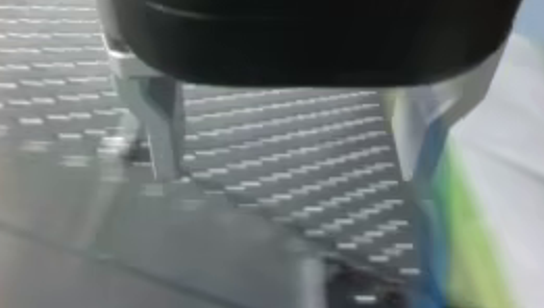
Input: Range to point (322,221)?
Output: 36.4 cm
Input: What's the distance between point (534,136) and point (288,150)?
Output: 35.8 cm
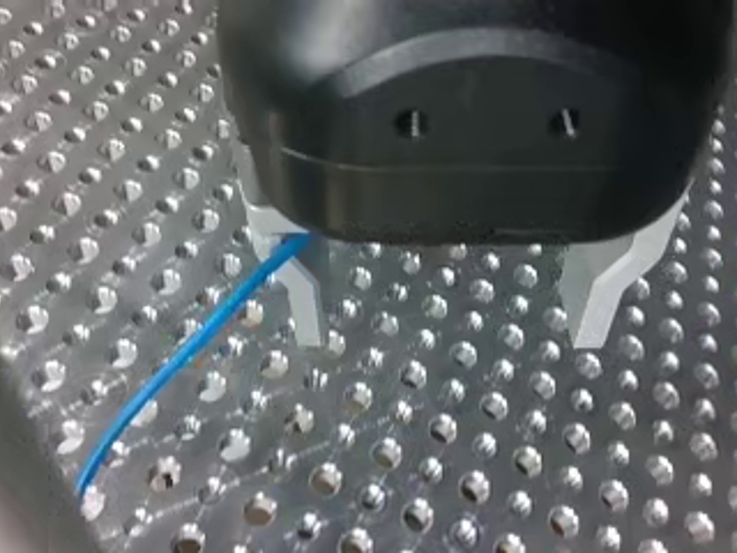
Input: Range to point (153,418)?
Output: 20.4 cm
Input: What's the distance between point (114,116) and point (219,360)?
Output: 10.9 cm
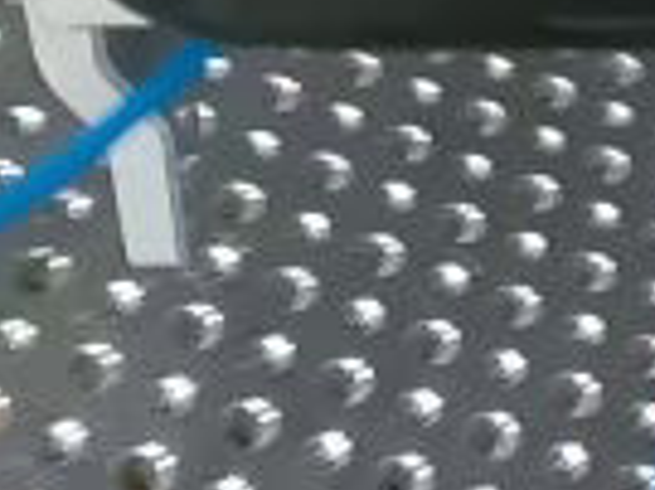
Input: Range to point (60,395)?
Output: 24.2 cm
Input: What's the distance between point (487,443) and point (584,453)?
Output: 1.8 cm
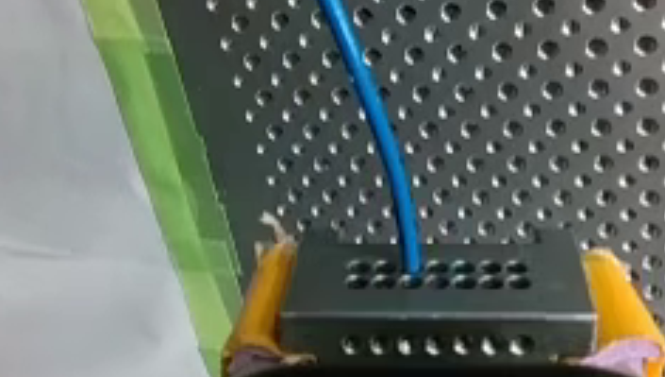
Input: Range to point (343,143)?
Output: 42.3 cm
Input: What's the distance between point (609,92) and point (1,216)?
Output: 38.7 cm
